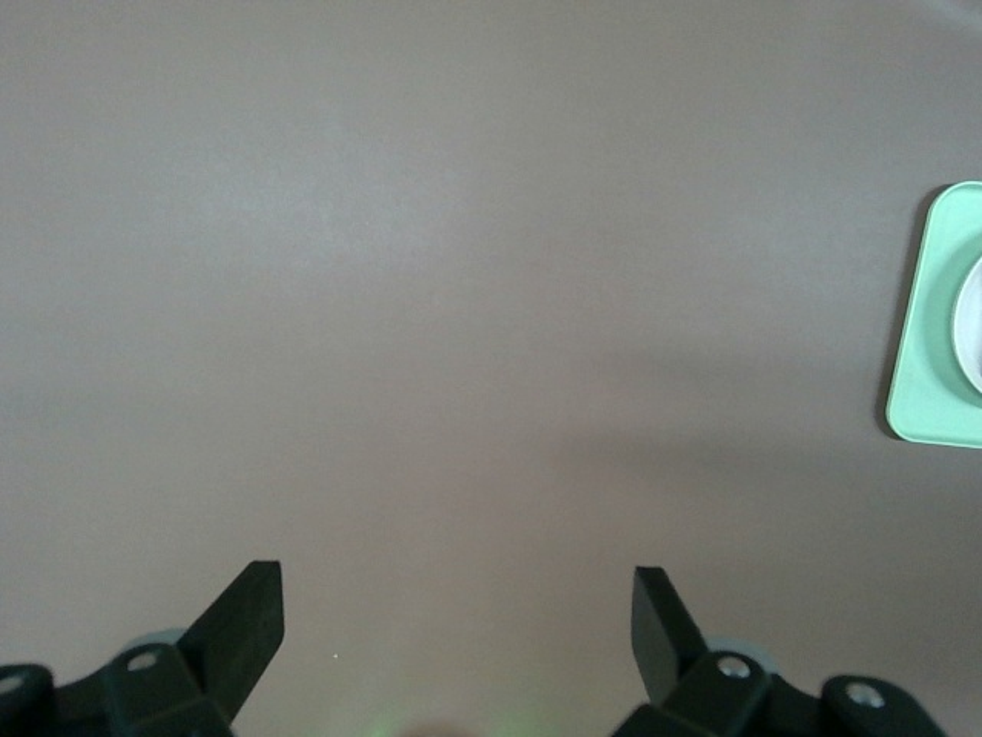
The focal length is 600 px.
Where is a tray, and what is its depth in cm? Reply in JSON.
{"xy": [932, 406], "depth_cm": 61.9}
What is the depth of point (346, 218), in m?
0.618
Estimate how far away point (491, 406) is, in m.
0.642
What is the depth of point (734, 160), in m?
0.595
